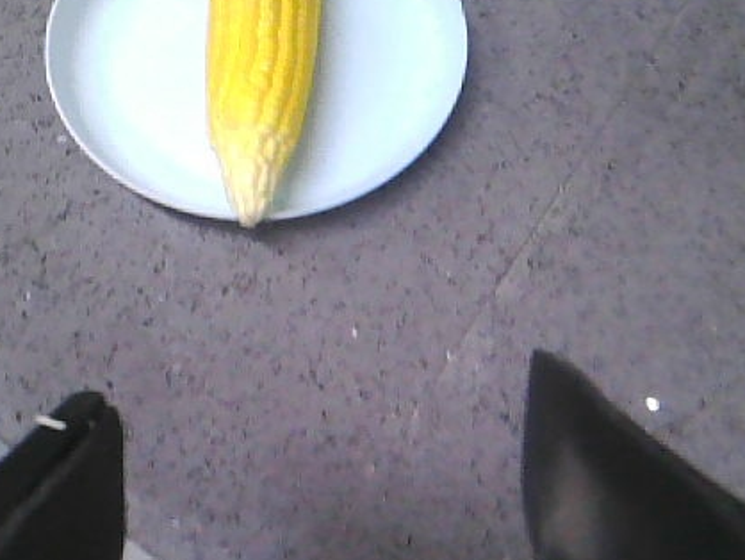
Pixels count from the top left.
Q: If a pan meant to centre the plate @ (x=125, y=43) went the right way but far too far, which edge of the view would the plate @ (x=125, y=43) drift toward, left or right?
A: right
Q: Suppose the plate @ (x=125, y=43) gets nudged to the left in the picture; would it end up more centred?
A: no
